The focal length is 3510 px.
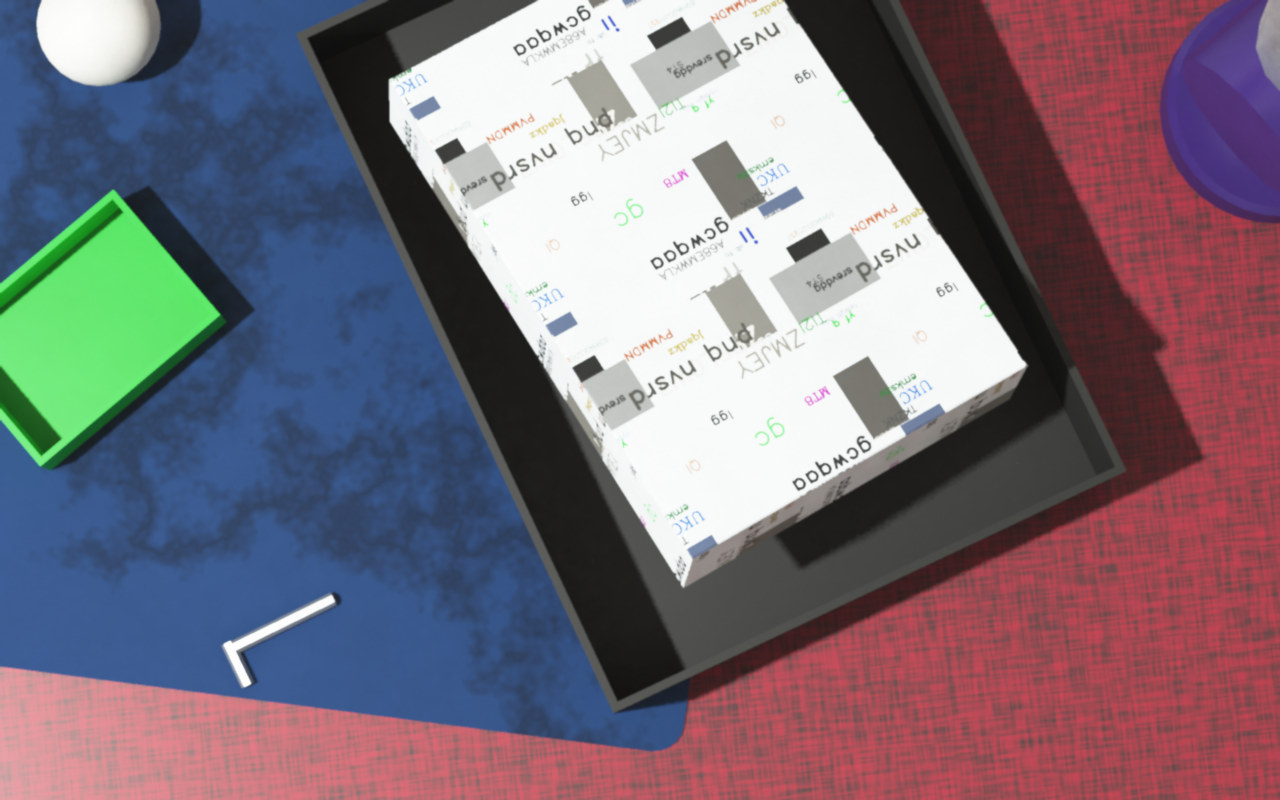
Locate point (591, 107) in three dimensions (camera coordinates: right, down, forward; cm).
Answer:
(-2.5, -15.3, 183.3)

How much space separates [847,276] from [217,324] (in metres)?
0.357

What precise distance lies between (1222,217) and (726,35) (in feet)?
1.009

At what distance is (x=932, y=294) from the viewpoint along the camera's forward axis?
1813 mm

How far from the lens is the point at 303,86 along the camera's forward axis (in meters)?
1.951

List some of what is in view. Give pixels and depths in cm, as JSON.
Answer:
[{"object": "box", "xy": [704, 257], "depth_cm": 181.1}, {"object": "hex key", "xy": [270, 631], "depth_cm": 191.6}]

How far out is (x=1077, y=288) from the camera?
194.3cm

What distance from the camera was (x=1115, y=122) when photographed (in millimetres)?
1952

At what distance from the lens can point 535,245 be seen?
180.7 cm

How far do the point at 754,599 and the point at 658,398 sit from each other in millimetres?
183

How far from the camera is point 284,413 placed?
193.4cm

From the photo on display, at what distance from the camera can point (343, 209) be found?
1.944m

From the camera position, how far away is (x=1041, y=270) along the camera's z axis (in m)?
1.944

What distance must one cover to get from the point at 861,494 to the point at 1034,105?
0.781 ft

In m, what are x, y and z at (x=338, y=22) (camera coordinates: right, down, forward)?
(-0.161, -0.202, 1.878)
